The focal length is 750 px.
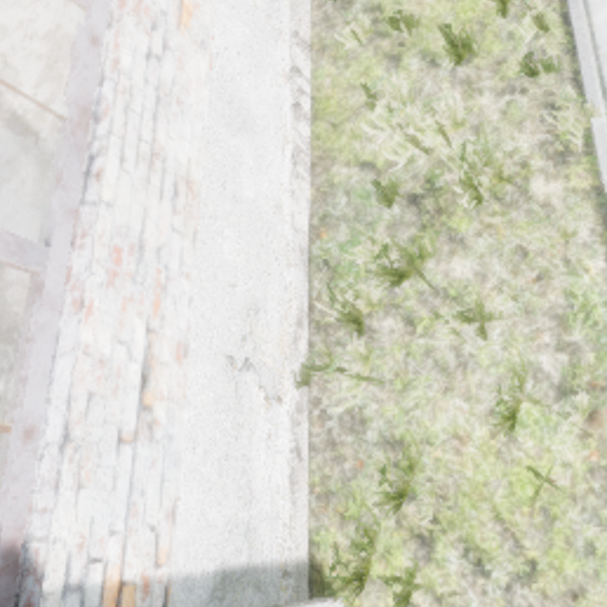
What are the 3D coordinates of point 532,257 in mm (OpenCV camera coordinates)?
(1326, -269, 4262)

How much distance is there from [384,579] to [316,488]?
27.0 inches

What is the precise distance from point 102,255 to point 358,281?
6.17 feet

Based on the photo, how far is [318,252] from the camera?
16.3 feet

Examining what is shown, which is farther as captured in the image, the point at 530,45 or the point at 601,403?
the point at 530,45

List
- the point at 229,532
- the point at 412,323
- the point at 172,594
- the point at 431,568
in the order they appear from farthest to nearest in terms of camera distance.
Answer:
the point at 412,323 > the point at 431,568 > the point at 229,532 > the point at 172,594

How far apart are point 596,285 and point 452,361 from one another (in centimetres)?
91

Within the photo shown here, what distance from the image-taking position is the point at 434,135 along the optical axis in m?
4.66

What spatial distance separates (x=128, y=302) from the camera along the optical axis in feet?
11.2

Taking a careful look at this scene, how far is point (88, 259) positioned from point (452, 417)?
216 centimetres

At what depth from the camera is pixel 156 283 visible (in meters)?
3.58

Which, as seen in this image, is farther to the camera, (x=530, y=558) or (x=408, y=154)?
(x=408, y=154)

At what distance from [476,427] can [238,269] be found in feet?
5.03

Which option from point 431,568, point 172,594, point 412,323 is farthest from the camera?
point 412,323

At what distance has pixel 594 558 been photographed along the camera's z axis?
3.83 meters

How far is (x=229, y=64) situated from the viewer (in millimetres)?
4351

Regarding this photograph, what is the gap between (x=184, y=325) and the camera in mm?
3742

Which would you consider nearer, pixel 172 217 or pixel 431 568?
pixel 172 217

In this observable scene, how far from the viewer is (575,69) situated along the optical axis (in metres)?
4.37

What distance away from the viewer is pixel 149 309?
352 centimetres

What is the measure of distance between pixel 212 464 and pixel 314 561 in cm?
105

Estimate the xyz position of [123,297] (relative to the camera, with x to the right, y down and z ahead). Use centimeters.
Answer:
(-74, -6, 338)

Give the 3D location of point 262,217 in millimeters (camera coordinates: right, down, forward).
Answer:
(-228, -527, 4497)
